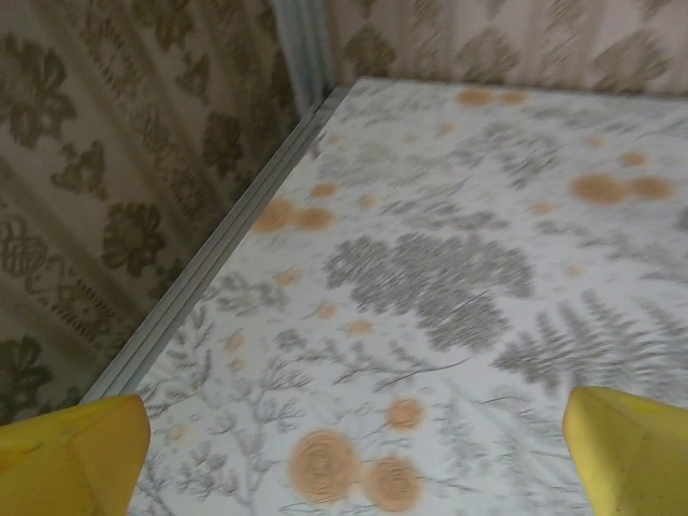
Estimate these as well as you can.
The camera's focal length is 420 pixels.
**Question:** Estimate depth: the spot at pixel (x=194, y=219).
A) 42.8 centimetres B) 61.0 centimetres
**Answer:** A

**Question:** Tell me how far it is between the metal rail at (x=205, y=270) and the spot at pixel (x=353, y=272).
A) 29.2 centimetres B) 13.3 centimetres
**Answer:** B

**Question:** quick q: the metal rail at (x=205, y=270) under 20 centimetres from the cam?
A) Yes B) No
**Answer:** B

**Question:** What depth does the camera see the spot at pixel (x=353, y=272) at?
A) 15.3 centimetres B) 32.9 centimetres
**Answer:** B

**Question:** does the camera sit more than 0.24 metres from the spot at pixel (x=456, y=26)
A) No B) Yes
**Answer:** B

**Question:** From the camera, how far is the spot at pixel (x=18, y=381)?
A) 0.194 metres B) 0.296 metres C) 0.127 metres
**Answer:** B

